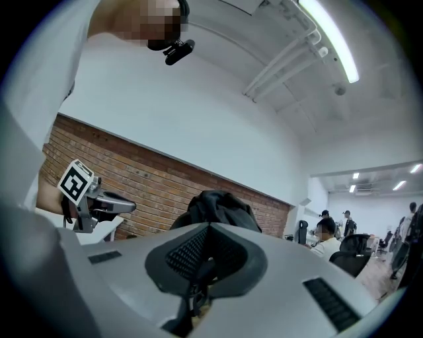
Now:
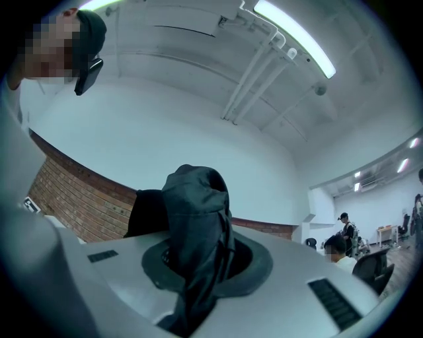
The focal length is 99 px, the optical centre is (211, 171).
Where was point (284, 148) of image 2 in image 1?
[294, 134]
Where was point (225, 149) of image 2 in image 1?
[244, 125]
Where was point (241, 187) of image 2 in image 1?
[255, 161]
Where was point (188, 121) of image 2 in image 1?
[212, 92]
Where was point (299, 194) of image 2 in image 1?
[299, 178]
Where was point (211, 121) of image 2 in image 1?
[233, 95]
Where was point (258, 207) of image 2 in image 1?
[266, 181]
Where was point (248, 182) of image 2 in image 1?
[261, 158]
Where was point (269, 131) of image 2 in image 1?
[284, 115]
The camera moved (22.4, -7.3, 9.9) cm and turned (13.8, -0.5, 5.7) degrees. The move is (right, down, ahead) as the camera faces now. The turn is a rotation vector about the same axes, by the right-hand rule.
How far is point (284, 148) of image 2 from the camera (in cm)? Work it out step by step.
Match in image 1: (294, 134)
Lens distortion: too large to triangulate
Depth by eye ≈ 190.1 cm
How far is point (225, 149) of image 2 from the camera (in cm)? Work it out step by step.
Match in image 1: (244, 125)
Lens distortion: too large to triangulate
Depth by eye ≈ 119.3 cm
